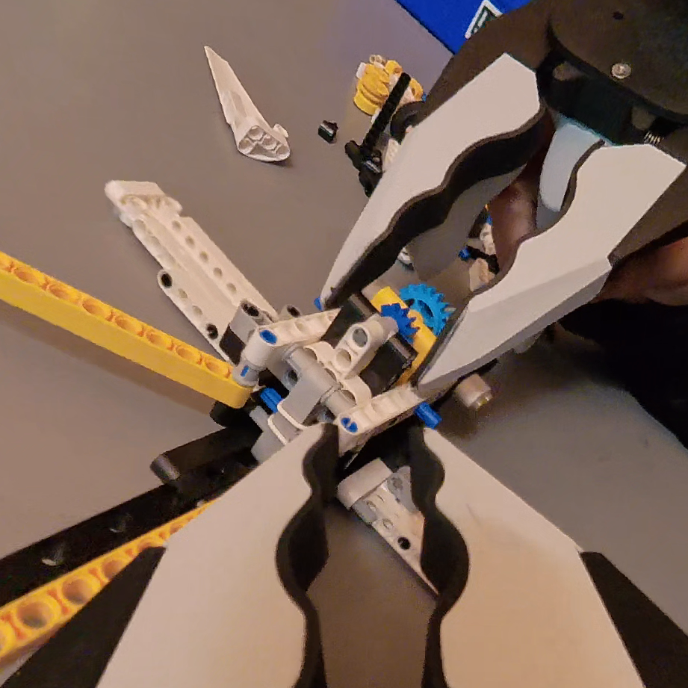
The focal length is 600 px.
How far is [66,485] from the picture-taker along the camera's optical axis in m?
0.16

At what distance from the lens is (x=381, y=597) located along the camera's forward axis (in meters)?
0.18

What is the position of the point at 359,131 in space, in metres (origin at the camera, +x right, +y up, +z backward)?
(0.012, 0.118, -0.400)

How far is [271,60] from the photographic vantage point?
0.40 m

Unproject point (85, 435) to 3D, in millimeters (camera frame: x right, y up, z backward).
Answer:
(-73, -28, -175)

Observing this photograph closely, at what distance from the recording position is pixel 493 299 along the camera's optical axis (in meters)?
0.18

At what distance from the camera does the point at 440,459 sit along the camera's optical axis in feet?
0.38

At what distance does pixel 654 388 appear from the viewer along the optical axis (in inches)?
13.34

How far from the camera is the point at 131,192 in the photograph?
239 mm

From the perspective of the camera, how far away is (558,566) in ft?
0.27

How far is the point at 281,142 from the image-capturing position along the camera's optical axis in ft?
1.05
